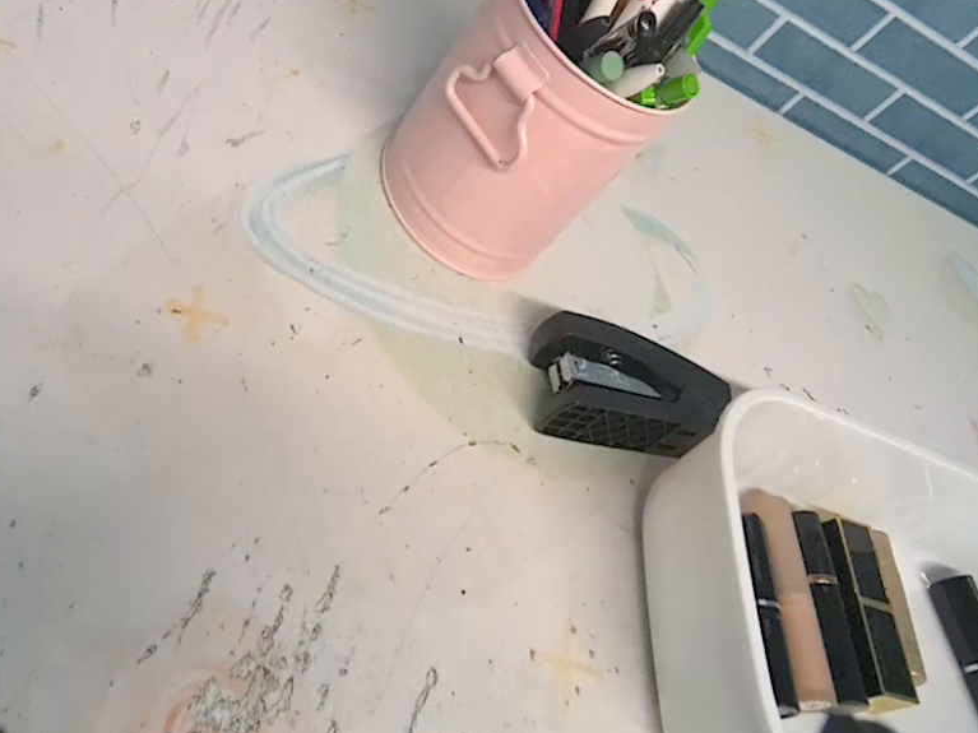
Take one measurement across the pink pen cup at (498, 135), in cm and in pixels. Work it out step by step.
True size ≈ 8.4 cm
Edge pixels: (431, 77), (583, 209)
Size in pixels = sqrt((583 - 431)^2 + (209 - 77)^2) = 201 px
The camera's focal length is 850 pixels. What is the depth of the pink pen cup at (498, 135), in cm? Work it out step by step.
Distance = focal length * true size / size in pixels = 850 * 8.4 / 201 = 35.5 cm
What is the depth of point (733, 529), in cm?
30.0
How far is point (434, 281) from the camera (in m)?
0.384
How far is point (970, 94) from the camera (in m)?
0.669
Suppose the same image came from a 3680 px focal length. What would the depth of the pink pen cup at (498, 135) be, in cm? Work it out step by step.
Distance = focal length * true size / size in pixels = 3680 * 8.4 / 201 = 153.8 cm
